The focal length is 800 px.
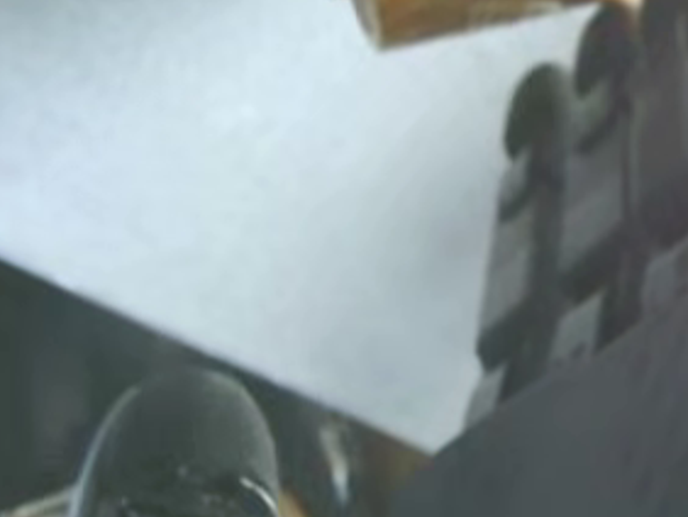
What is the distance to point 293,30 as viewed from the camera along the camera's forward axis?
28.4 centimetres

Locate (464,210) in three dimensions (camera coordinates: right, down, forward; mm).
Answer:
(59, -24, 405)

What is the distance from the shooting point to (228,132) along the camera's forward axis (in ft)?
1.04

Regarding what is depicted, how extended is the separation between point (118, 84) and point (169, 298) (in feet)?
0.45

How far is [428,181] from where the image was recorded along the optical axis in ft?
1.23

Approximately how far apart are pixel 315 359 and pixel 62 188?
0.21 meters

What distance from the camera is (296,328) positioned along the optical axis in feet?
1.49

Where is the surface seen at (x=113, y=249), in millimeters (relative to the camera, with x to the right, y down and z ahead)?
(-89, -4, 360)

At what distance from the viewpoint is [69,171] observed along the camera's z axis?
315 millimetres

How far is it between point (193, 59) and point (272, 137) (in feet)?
0.16

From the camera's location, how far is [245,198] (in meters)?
0.35

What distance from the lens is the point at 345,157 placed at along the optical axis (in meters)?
0.35

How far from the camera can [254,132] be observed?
1.055 ft

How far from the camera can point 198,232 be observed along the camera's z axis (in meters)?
0.36

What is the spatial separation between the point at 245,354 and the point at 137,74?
0.691 ft

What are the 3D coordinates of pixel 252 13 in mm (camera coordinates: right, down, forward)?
(-29, -80, 274)

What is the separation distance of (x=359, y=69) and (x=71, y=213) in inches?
4.67
